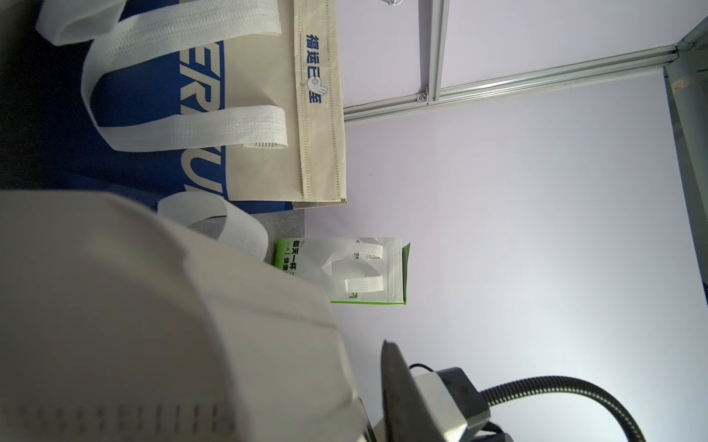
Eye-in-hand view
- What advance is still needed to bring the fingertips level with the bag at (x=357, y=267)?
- About 0.317 m.
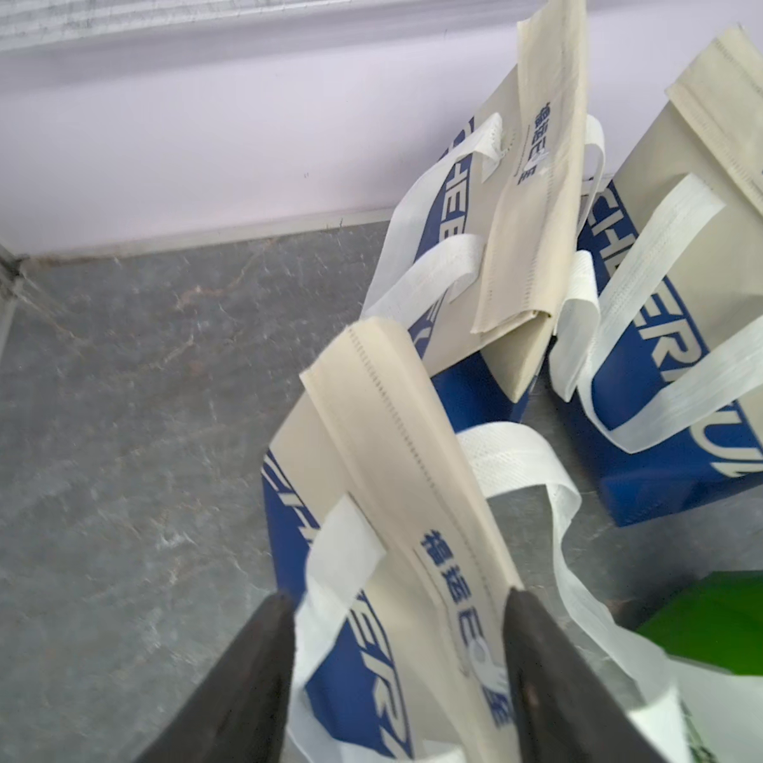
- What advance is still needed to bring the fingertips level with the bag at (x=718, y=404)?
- About 0.125 m.
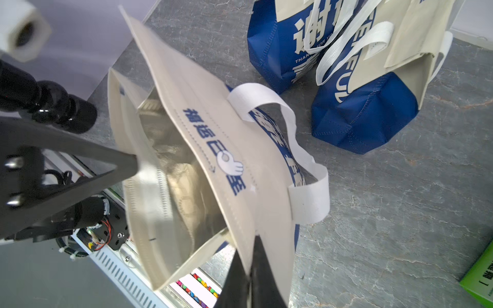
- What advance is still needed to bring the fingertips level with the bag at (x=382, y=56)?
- About 0.145 m.
